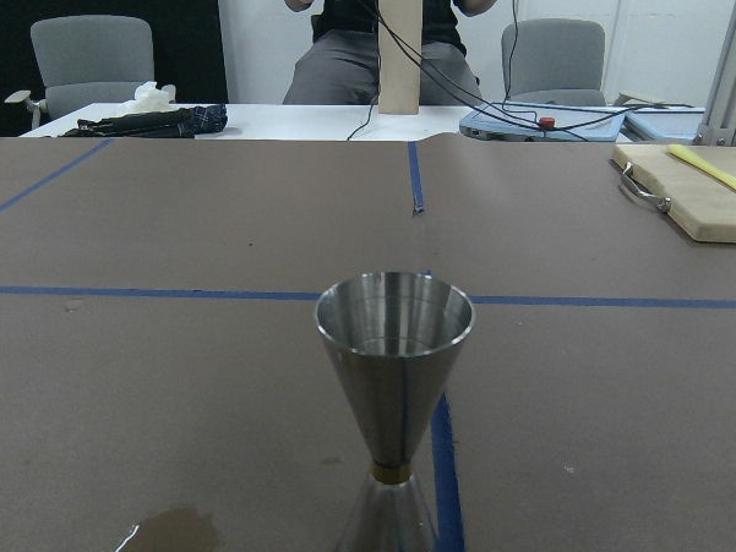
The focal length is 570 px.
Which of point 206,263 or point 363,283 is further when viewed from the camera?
point 206,263

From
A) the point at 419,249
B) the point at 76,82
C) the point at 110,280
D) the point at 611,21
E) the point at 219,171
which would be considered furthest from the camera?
the point at 611,21

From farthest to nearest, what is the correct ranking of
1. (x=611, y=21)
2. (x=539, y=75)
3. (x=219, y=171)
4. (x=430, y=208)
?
(x=611, y=21), (x=539, y=75), (x=219, y=171), (x=430, y=208)

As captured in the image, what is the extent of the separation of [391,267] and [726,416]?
23.7 centimetres

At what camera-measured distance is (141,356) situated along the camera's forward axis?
0.343 metres

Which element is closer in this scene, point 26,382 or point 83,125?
point 26,382

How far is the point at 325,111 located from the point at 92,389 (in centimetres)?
113.2

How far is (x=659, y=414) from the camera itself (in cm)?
29.9

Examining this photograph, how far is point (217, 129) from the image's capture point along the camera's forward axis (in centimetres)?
117.0

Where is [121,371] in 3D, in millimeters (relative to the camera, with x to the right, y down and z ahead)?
(-143, 56, 330)

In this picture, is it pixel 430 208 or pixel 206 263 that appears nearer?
pixel 206 263

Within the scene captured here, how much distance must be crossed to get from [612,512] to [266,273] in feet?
0.930

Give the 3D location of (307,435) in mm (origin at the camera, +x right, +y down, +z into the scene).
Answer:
(-30, 80, 285)

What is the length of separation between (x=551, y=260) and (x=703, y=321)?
0.117 meters

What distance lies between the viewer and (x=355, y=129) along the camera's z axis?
121.2cm

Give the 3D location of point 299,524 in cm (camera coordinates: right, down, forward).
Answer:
(-2.9, 10.5, 23.9)

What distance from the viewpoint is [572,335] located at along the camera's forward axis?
1.189 feet

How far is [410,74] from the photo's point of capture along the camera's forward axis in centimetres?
127.8

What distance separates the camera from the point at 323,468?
26.6cm

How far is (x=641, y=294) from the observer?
406 millimetres

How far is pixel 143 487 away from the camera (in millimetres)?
256

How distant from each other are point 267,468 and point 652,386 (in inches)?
8.45

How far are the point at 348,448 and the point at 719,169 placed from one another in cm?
52.4
